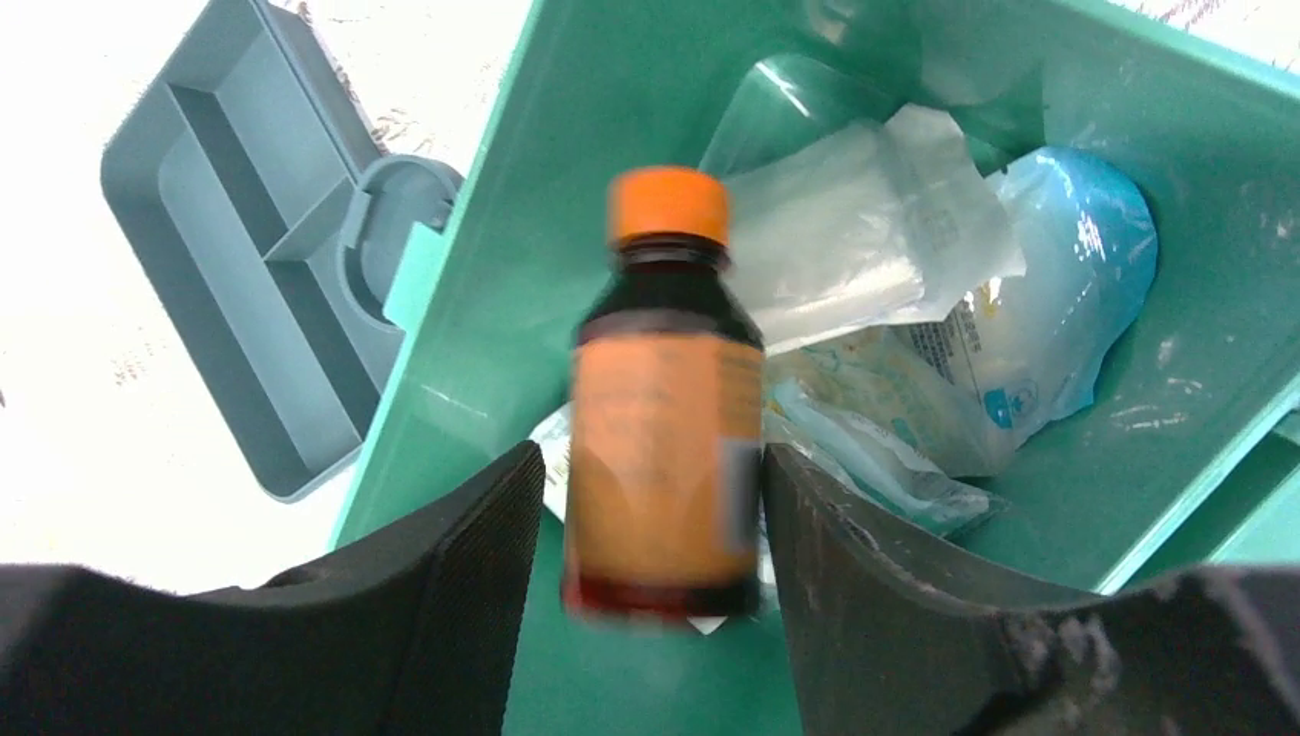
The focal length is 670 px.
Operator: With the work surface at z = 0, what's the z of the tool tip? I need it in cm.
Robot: ~12.1cm.
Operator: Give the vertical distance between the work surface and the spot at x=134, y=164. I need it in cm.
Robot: ~1.6cm.
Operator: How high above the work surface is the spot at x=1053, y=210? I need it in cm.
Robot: ~3.9cm.
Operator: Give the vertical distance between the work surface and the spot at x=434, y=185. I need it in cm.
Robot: ~11.0cm.
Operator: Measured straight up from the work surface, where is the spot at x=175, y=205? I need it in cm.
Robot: ~0.0cm.
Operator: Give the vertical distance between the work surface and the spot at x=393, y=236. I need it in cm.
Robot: ~10.9cm.
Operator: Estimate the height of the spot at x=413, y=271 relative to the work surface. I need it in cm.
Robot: ~12.4cm.
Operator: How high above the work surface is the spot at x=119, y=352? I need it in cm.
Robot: ~0.0cm.
